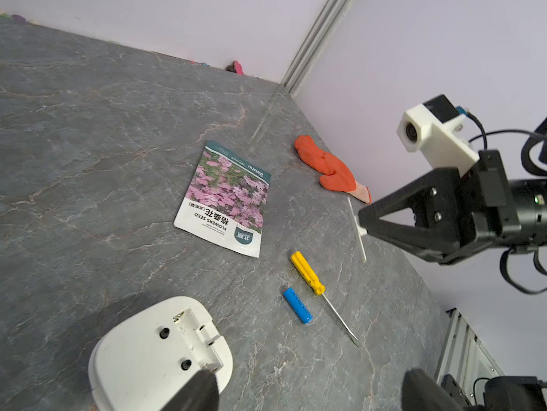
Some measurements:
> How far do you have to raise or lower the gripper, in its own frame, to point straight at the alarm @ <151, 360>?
Down: 8cm.
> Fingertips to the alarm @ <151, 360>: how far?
16cm.
